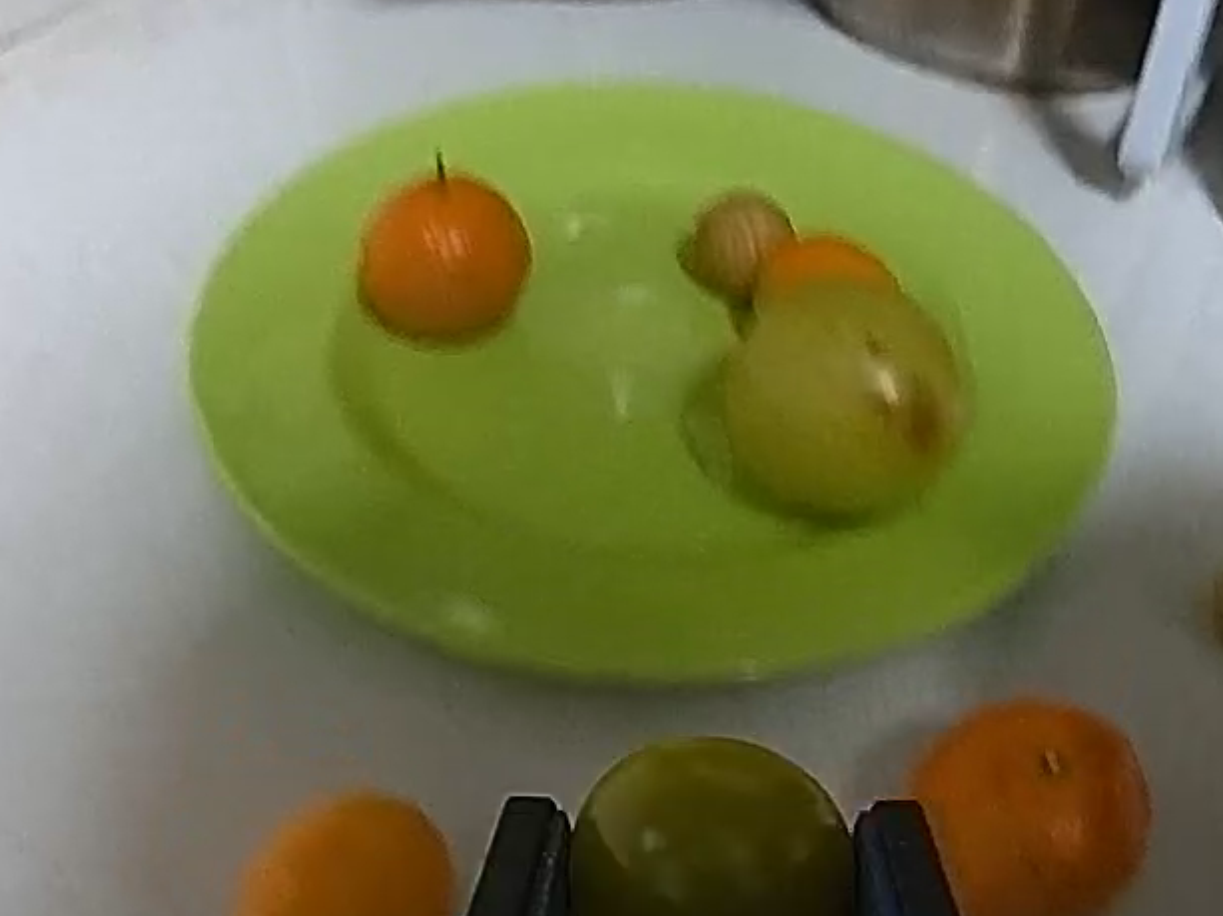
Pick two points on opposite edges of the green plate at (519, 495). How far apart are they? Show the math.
True span ≈ 21.6 cm
Opposite edges: (189, 364), (1114, 400)
Span in the image = √((1114 - 189)² + (400 - 364)²) = 926 px
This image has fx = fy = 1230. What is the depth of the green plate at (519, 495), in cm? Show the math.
Distance from the camera = focal length · true span / span in the image = 1230 · 21.6 / 926 = 28.7 cm
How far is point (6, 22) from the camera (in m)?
0.406
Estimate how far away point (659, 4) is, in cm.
45.9
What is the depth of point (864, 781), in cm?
22.6
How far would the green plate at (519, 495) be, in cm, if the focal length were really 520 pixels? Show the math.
Distance from the camera = focal length · true span / span in the image = 520 · 21.6 / 926 = 12.1 cm
